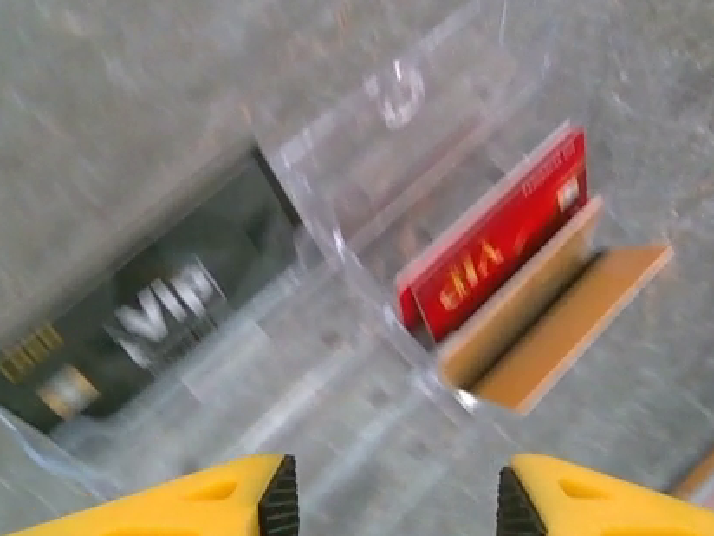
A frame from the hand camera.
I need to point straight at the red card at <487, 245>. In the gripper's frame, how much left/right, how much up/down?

3.0 cm to the right; 3.3 cm down

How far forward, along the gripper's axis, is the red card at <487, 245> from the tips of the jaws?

Roughly 13.9 cm

